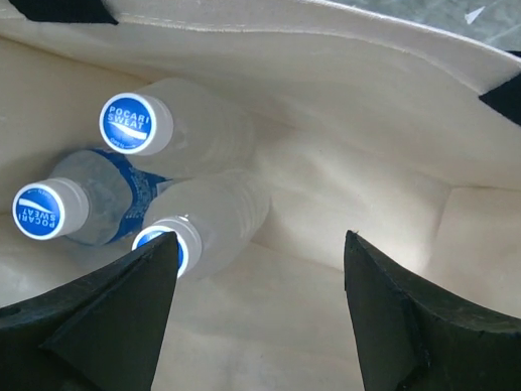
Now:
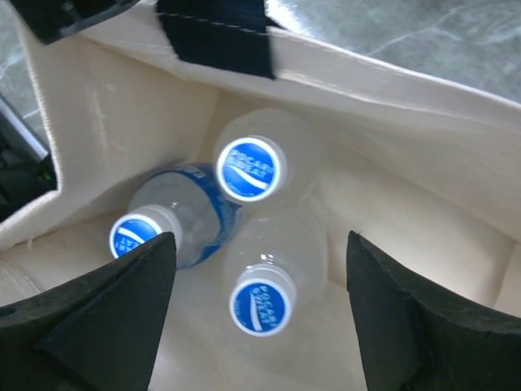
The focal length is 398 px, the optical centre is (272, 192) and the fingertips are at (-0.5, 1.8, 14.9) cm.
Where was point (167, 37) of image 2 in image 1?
out of view
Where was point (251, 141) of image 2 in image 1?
[126, 96]
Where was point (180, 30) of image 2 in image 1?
out of view
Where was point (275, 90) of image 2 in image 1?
[134, 41]
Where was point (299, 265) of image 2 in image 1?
[214, 226]
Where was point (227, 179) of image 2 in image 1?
[109, 135]
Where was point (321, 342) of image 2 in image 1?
[268, 305]
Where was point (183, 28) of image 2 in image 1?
out of view
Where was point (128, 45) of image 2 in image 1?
out of view
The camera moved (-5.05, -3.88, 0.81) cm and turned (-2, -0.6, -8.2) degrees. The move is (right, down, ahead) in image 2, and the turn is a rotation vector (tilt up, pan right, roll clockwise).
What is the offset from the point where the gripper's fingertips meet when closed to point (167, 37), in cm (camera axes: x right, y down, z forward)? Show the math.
Same point in image 1: out of view, so can't triangulate
Estimated depth ≈ 13.6 cm
Right of the camera = (x - centre x) × depth / focal length = (167 - 272) × 13.6 / 398 = -3.6 cm
Down from the camera = (y - centre y) × depth / focal length = (37 - 192) × 13.6 / 398 = -5.3 cm
Offset = (right, down, depth) - fingertips = (-3.6, -5.3, 13.6) - (-0.5, 1.8, 14.9) = (-3.1, -7.1, -1.3) cm
Would closing now pinch that exact spot? no
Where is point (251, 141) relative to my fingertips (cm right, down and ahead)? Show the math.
Same point in image 1: (126, 96)
Lens distortion: small
With the camera's turn undone = (126, 96) rotated by (2, 0.6, 8.2) degrees = (146, 62)
Parallax in x = 146 - 251 = -105 px
Pixels from centre = 146 - 272 = -126 px
Depth = (focal length × move right - pixels from centre × move ahead) / parallax = (398 × (-5.05) - (-126) × 0.81) / (-105) = (-2009.9 - (-102.06)) / (-105) = -1907.84 / (-105) = 18.2 cm
Right of the camera = (x - centre x) × depth / focal length = (251 - 272) × 18.2 / 398 = -1.0 cm
Down from the camera = (y - centre y) × depth / focal length = (141 - 192) × 18.2 / 398 = -2.3 cm
Offset = (right, down, depth) - fingertips = (-1.0, -2.3, 18.2) - (-0.5, 1.8, 14.9) = (-0.5, -4.1, 3.3) cm
Would closing now pinch that exact spot? no
